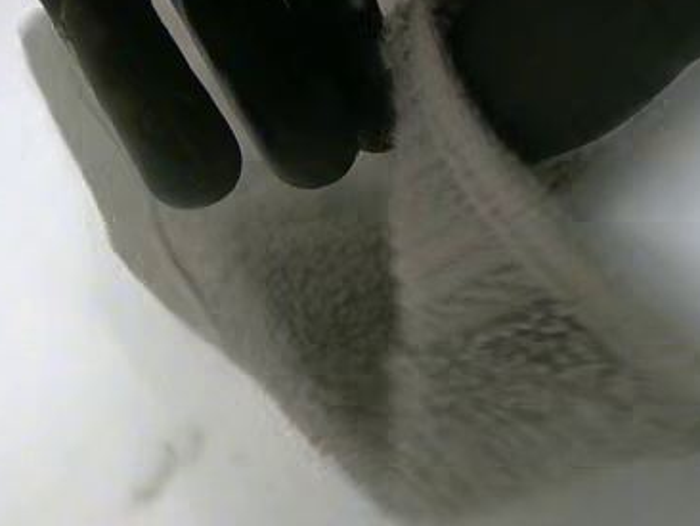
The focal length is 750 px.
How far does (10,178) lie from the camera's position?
338 millimetres

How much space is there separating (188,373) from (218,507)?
0.042m

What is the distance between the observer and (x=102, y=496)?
0.218 m

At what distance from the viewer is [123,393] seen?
0.763 feet

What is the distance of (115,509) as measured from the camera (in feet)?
0.697

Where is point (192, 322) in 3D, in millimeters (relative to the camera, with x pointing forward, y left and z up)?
(228, 47, -17)

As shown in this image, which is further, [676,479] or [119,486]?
[119,486]

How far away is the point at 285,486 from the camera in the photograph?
18.7 centimetres

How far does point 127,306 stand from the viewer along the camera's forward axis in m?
0.250

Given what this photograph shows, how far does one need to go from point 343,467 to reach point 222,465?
0.125 feet

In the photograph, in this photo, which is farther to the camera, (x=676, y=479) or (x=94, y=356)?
(x=94, y=356)

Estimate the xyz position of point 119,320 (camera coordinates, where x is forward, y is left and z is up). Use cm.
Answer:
(24.9, 7.4, -1.8)

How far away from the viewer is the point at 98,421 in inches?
9.14

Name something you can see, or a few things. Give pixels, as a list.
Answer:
- towel (446,366)

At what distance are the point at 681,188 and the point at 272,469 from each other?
11.9 centimetres

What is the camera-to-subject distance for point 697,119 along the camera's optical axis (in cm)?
17.2

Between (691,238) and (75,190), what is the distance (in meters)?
0.234
